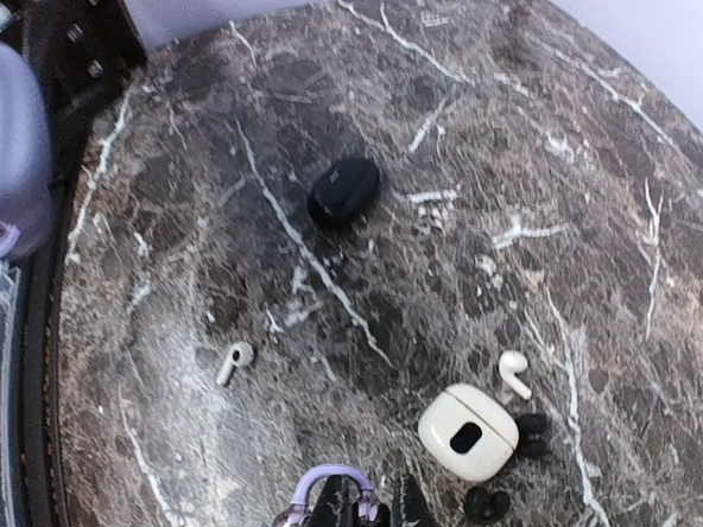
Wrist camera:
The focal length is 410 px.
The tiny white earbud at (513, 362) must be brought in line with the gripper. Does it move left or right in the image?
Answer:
Left
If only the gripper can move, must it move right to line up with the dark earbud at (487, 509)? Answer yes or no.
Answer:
Yes
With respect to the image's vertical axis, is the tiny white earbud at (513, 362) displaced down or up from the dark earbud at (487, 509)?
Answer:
Up
